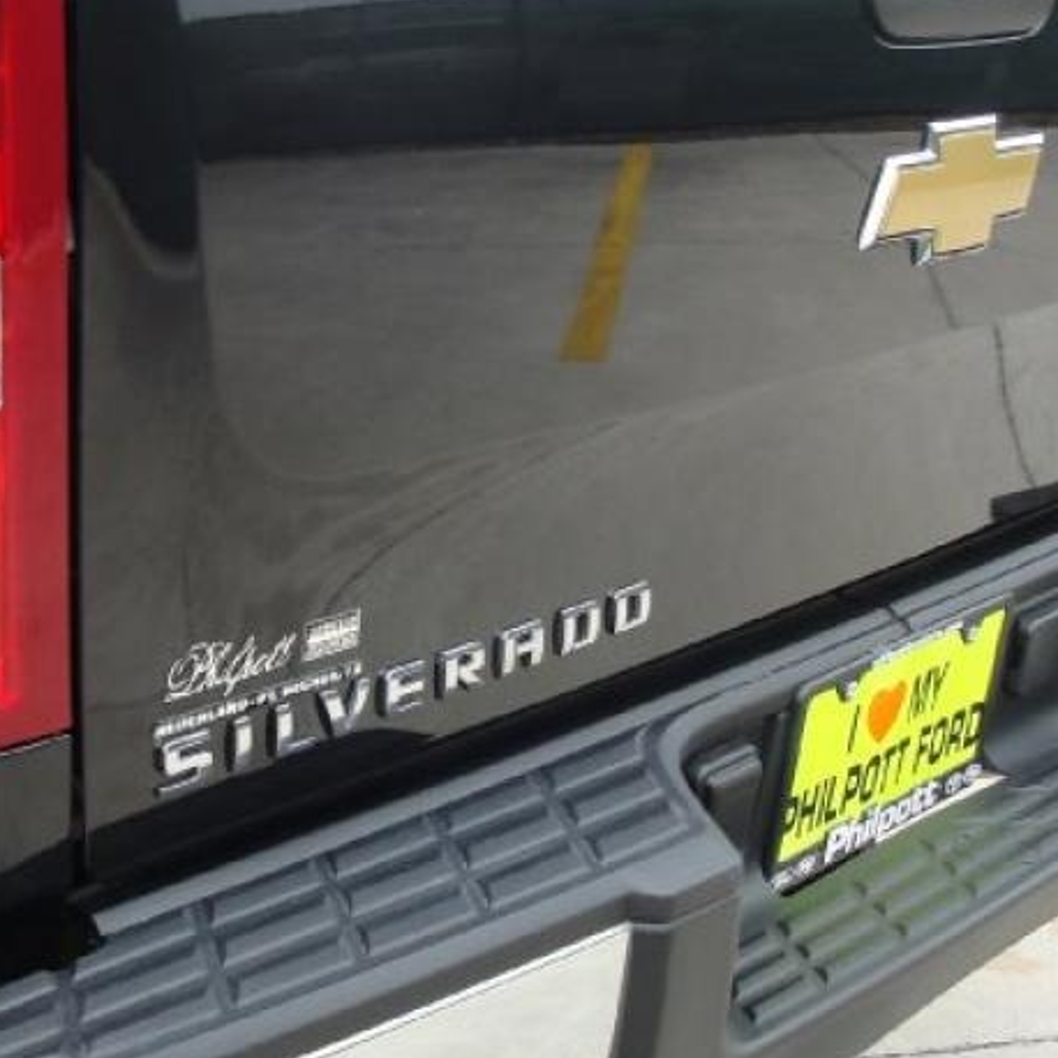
[request] Verify: the surface at [282, 809] has smaller depth from the camera than the yellow license plate. Answer yes or no.
[reply] Yes.
[request] How much distance lies between the yellow license plate @ [888, 749] and the surface at [282, 809], point to point in feet? Number only.
[reply] 2.1
[request] The surface at [546, 620] is how far from the camera in feet? Number only.
[reply] 6.9
[request] Quick one: depth of the surface at [617, 26] in feet? Number only.
[reply] 6.7
[request] Report the depth value at the surface at [255, 825]. (Unit: feet) Number only.
[reply] 6.4
